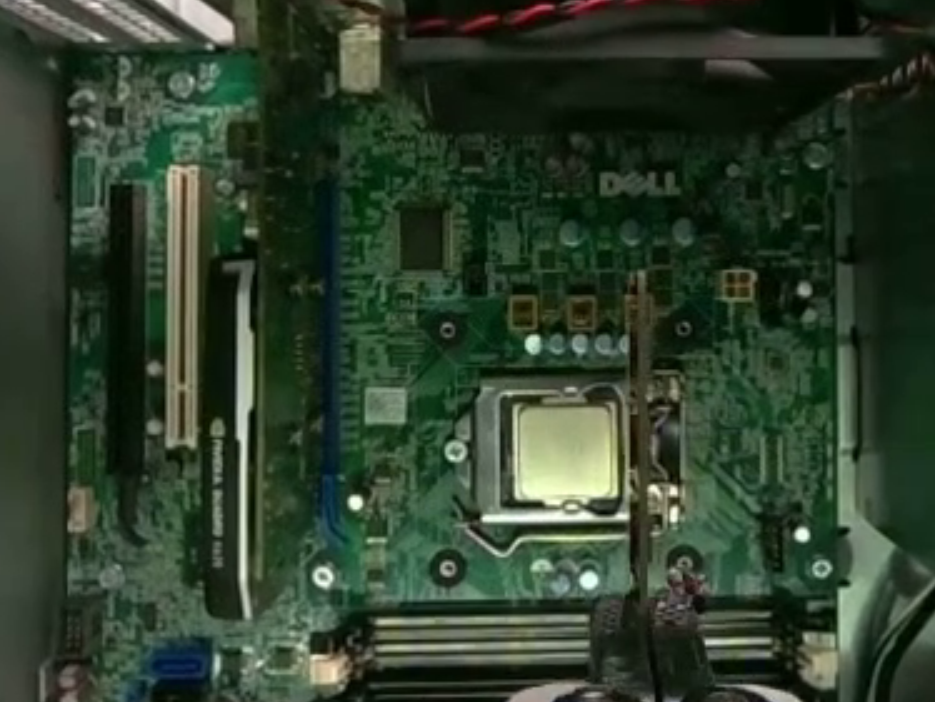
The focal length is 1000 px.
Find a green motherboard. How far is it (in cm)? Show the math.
Location: (388, 428)
Opposite edges: (71, 392), (836, 392)
Size in pixels = 836 - 71 = 765 px
True size ≈ 24.3 cm
Depth = focal length · true size / size in pixels = 1000 · 24.3 / 765 = 31.8 cm
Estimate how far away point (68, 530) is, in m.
0.309
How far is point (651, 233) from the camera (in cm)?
31.9
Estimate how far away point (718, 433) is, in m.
0.318
